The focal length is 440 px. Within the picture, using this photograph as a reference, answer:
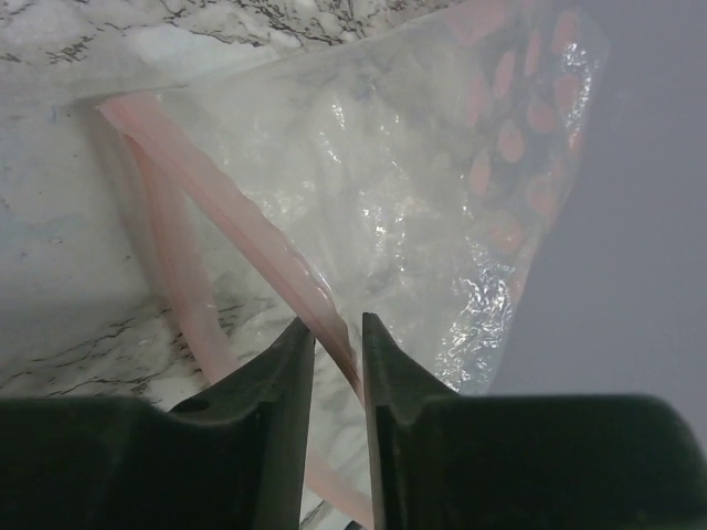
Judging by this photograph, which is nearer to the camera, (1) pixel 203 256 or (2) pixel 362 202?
(1) pixel 203 256

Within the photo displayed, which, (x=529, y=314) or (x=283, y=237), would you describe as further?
(x=529, y=314)

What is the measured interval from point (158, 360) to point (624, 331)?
41.6cm

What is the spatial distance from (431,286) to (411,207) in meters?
0.078

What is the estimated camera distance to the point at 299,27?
0.169 m

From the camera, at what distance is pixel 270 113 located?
0.169m

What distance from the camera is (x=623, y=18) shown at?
1.231 feet

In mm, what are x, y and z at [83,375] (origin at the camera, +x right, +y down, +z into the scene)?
(-87, 35, 137)

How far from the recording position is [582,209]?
41.6cm

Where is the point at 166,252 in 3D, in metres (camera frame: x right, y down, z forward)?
(-0.065, -0.005, 0.148)

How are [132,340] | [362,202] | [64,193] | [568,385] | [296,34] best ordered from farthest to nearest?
[568,385], [362,202], [296,34], [132,340], [64,193]

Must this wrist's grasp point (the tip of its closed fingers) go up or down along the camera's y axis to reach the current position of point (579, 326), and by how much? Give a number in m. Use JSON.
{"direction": "down", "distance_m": 0.040}

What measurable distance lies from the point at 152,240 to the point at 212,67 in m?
0.061

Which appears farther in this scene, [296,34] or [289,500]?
[296,34]

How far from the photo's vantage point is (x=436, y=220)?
0.311 metres

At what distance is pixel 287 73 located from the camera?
171 millimetres

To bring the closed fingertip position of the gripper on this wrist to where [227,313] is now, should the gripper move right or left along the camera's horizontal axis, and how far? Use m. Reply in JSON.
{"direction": "left", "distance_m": 0.047}

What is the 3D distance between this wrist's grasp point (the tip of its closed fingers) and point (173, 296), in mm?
61

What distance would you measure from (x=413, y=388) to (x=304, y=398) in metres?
0.039

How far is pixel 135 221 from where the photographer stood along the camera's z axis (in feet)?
0.450

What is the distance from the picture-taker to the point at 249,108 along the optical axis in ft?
0.527

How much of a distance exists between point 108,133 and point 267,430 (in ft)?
0.338

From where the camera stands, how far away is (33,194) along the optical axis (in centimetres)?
11.3

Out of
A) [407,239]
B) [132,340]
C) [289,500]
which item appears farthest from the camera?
[407,239]

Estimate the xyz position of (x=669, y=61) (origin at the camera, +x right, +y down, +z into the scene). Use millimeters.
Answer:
(264, -174, 361)

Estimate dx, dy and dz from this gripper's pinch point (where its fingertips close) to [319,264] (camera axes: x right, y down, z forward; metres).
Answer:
(-0.012, -0.021, 0.069)

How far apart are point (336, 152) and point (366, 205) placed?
40 mm
